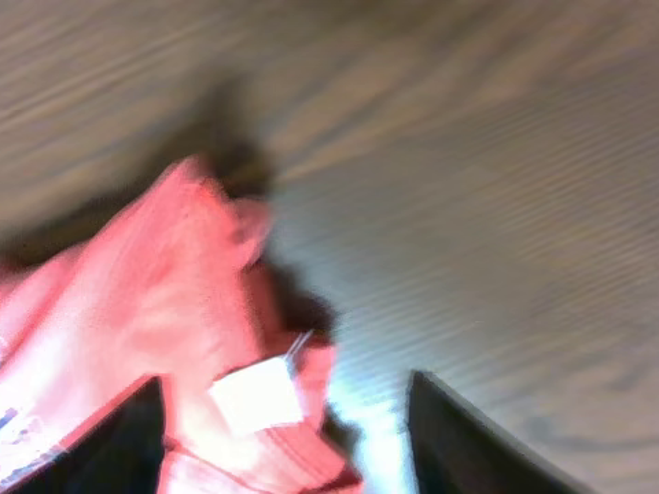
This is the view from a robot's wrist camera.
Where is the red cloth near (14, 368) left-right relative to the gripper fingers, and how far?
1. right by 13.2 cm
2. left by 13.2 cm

2

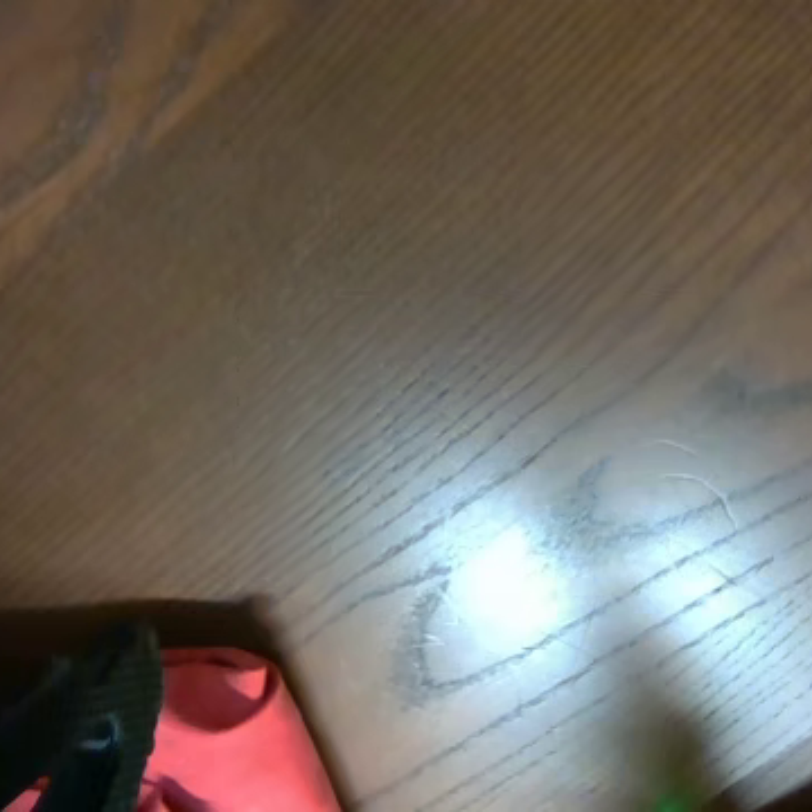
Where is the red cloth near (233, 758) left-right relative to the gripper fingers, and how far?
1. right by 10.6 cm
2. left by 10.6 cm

2

